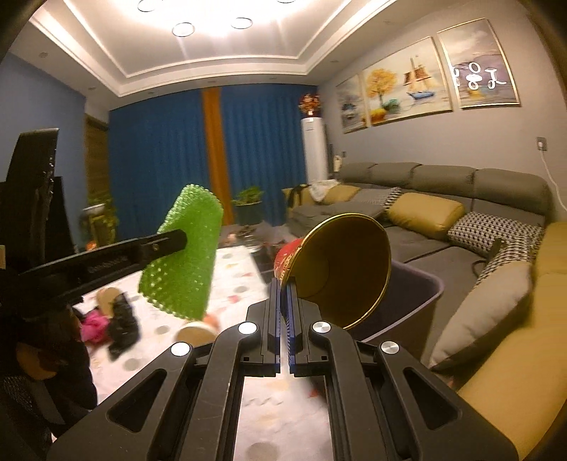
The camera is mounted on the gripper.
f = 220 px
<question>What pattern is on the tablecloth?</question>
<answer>The white tablecloth has scattered faded reddish and brownish spots.</answer>
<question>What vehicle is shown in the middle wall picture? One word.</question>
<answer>Sailboat</answer>
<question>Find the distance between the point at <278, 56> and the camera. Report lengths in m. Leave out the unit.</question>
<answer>2.43</answer>
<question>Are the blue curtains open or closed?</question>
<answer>Closed</answer>
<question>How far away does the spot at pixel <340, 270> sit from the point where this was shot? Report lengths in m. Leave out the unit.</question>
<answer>0.16</answer>
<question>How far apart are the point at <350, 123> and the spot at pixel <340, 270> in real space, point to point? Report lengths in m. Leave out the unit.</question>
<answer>3.09</answer>
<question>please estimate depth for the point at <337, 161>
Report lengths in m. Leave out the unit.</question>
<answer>3.21</answer>
